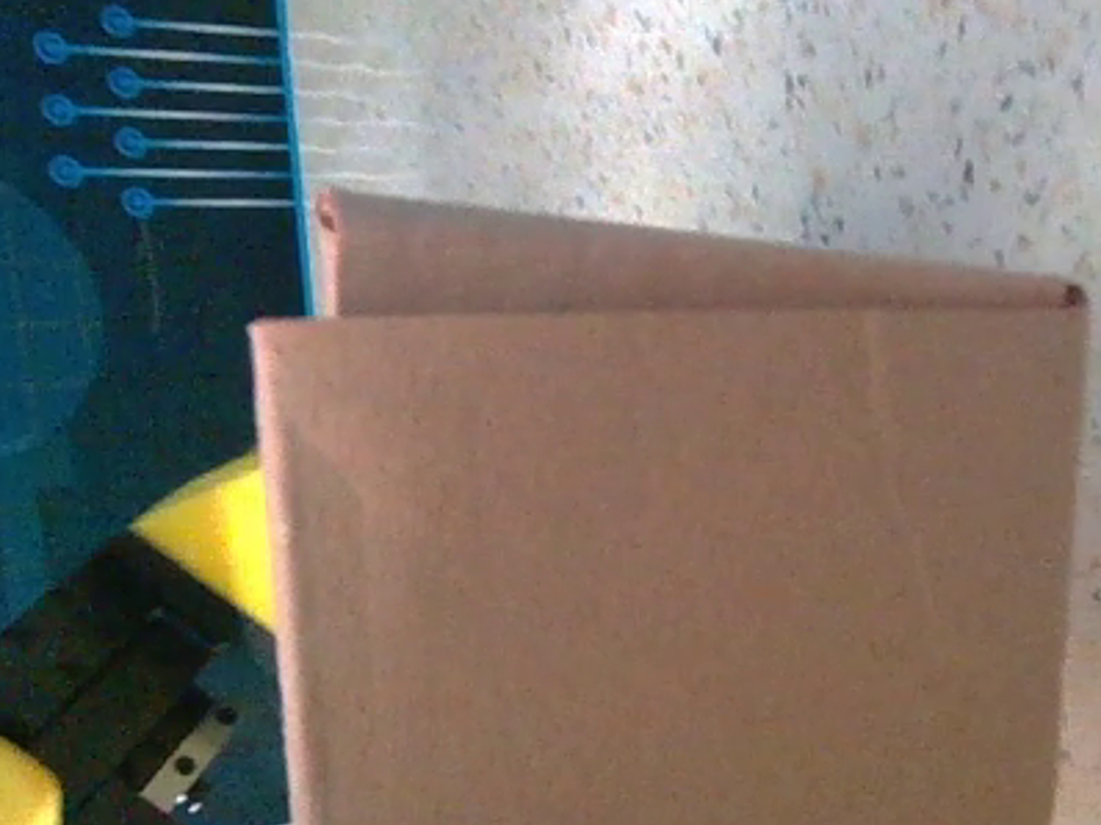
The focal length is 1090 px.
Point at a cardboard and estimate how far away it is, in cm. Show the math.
Position in the image: (673, 530)
Endpoints: (283, 679), (1056, 734)
Size in the image = sqrt((1056 - 283)^2 + (734 - 679)^2) = 775 px
Real size ≈ 4.0 cm
Distance = focal length * real size / size in the image = 1090 * 4.0 / 775 = 5.6 cm
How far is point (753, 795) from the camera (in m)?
0.057
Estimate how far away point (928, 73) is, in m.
0.155
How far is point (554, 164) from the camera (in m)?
0.286
